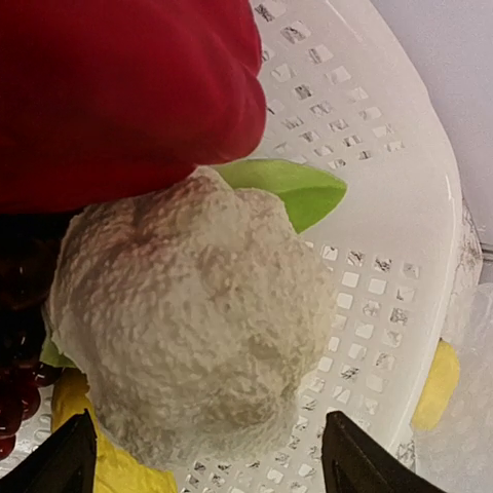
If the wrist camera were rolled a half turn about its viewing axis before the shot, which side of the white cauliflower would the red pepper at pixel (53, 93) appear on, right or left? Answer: right
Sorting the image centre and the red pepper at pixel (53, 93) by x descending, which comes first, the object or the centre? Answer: the centre
